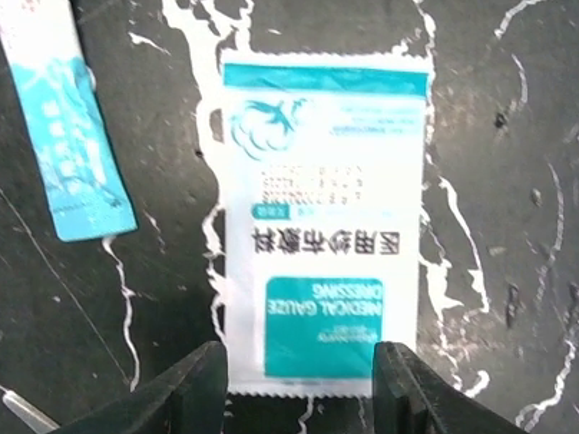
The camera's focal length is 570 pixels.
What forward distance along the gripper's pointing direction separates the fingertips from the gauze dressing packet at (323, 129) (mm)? 57
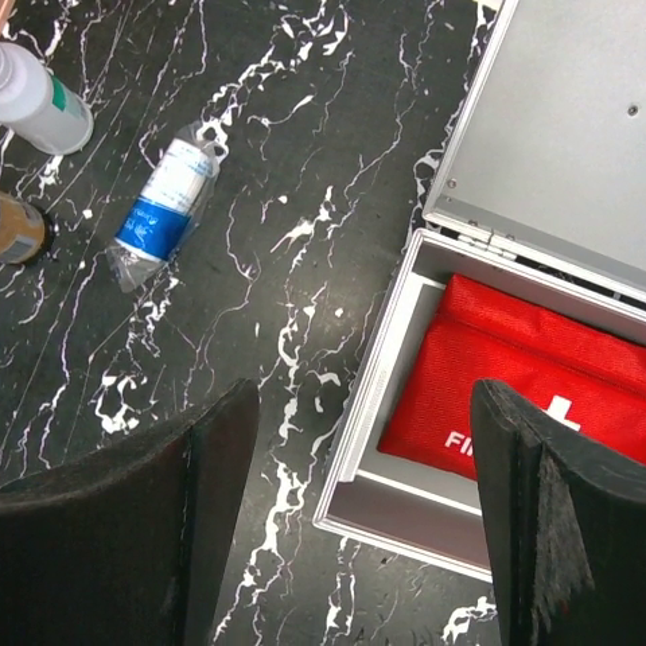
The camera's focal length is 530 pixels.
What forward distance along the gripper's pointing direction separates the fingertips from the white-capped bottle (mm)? 211
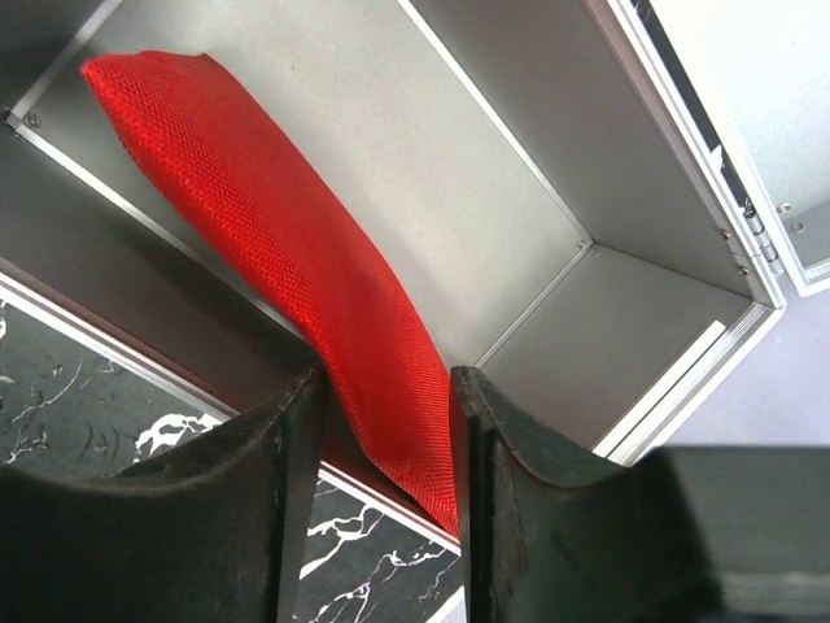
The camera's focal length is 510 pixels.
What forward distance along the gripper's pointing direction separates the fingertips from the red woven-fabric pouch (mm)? 28
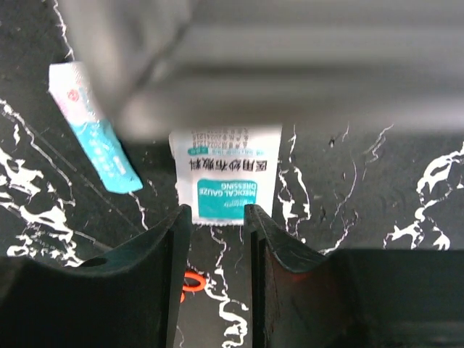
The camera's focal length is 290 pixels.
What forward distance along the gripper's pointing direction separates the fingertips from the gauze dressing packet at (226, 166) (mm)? 26
